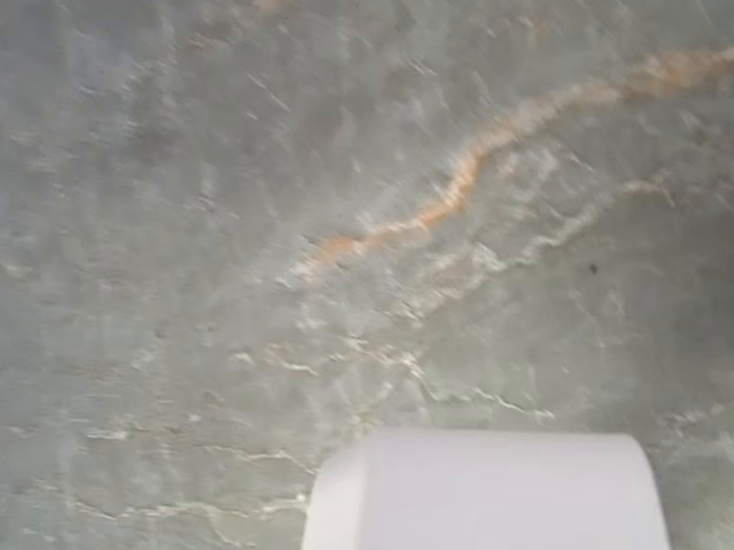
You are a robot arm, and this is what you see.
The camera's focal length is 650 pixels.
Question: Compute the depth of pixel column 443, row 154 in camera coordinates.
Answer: 23.6 cm

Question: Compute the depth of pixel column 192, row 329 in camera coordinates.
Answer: 31.3 cm

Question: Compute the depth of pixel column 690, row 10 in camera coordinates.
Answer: 18.8 cm

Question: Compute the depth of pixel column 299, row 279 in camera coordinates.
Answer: 27.5 cm

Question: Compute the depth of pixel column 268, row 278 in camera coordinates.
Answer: 28.5 cm

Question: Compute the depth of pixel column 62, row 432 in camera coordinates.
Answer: 37.2 cm

